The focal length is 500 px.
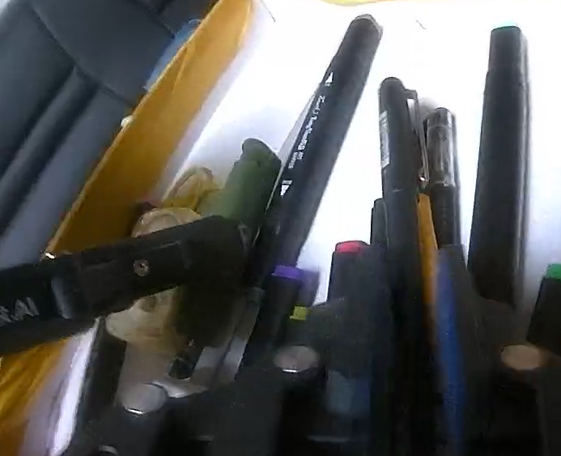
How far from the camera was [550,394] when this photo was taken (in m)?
0.065

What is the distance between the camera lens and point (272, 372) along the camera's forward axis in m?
0.080

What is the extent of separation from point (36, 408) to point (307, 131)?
19.8 cm

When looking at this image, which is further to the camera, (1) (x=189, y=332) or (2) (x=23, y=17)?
(2) (x=23, y=17)

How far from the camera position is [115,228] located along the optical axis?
0.814ft

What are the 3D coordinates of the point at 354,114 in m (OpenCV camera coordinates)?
(0.031, -0.048, 0.205)

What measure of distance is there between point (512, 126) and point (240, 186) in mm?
103

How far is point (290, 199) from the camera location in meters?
0.190

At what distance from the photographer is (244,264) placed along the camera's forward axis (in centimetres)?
18.4

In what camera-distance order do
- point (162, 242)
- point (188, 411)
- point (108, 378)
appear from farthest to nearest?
point (108, 378) > point (162, 242) > point (188, 411)

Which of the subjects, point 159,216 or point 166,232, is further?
point 159,216

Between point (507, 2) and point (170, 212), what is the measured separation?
6.85 inches

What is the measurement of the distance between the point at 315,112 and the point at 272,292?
78 mm

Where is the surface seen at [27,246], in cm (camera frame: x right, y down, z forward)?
(-56.9, 6.4, 101.1)

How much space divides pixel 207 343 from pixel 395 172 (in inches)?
3.68

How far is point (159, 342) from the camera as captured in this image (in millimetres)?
191

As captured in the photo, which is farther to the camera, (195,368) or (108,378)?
(108,378)

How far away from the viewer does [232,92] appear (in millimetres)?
263

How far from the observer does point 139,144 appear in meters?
0.250

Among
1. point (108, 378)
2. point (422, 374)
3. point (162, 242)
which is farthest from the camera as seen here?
point (108, 378)

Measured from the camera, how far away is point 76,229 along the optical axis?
234mm

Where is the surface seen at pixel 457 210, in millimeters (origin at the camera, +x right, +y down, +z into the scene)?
(55, -5, 149)
